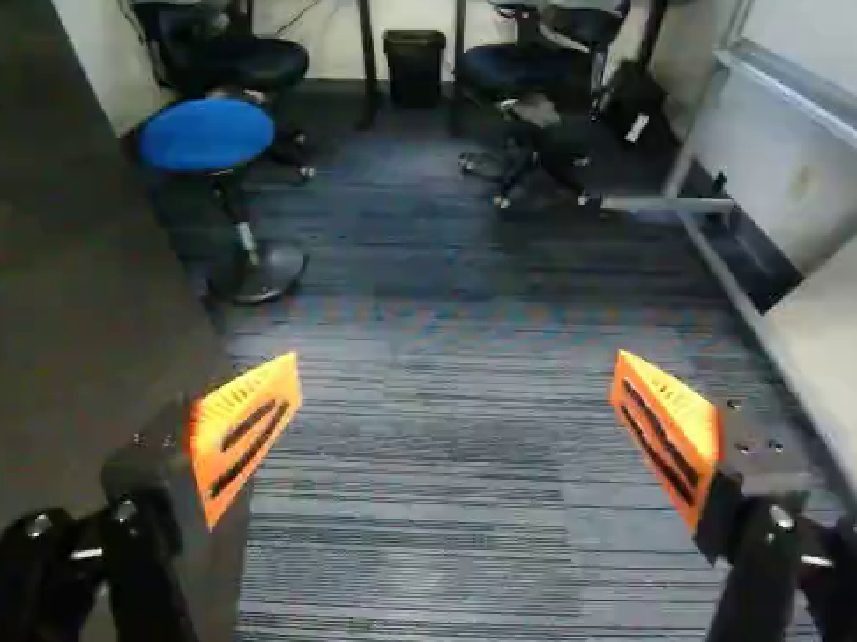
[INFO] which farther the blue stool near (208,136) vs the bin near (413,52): bin
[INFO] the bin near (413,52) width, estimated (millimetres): 306
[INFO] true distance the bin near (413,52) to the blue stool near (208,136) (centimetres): 169.8
